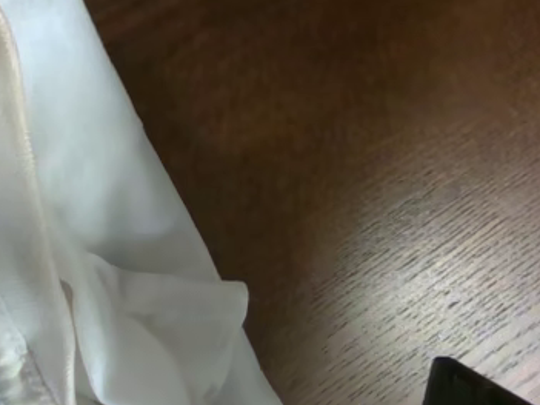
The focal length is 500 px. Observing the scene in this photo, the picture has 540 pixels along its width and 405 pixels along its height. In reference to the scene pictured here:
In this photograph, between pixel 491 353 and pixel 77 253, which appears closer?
pixel 77 253

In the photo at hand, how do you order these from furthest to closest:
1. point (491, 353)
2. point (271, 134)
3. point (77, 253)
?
point (491, 353)
point (271, 134)
point (77, 253)

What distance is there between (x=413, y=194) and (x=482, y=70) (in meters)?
0.048

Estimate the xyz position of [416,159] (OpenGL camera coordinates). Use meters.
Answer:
(0.046, 0.014, -0.166)

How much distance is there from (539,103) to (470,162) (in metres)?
0.035

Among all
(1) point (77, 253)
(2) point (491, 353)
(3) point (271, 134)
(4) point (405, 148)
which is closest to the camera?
(1) point (77, 253)

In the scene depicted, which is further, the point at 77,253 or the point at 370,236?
the point at 370,236

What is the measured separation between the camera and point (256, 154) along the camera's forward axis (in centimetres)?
14.2

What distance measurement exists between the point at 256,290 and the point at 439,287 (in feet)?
0.222

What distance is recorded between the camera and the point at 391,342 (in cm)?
17.0

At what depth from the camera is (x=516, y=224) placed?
0.615 feet

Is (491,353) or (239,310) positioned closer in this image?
(239,310)

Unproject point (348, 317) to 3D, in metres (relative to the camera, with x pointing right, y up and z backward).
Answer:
(0.024, -0.037, -0.162)

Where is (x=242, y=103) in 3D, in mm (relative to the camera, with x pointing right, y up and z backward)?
(-8, 27, -138)

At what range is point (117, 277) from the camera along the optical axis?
12.5 centimetres

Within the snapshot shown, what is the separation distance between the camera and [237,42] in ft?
0.446

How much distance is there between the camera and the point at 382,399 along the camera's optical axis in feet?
0.562

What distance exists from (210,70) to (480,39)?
94 mm

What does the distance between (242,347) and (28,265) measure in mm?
64

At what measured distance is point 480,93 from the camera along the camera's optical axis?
0.569 ft

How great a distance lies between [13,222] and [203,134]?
0.176 feet

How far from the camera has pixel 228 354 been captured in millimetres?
139

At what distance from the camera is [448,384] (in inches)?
3.56
